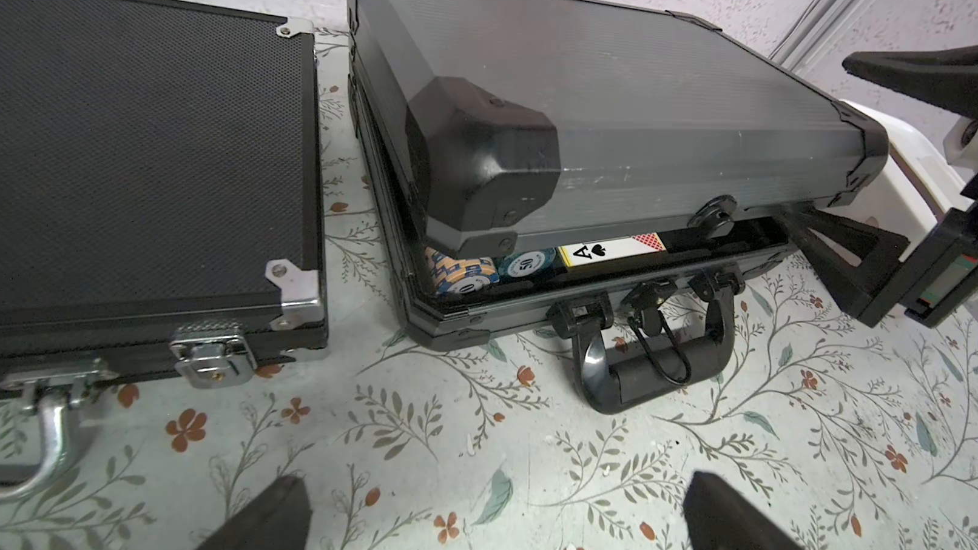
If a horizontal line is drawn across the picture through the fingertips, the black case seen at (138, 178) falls above it.
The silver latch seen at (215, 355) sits 5.6 inches from the gripper's fingertips.
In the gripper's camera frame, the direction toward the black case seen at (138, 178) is up.
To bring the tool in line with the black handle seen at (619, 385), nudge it right.
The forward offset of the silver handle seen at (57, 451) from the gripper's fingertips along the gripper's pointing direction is 1.9 inches.
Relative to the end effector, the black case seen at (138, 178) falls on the left.
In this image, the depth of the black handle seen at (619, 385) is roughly 9.2 inches.
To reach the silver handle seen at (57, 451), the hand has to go left.
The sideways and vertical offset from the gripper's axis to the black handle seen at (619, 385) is 2.5 inches right and 3.0 inches down.
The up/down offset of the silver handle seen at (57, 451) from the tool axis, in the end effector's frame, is 1.7 inches down.
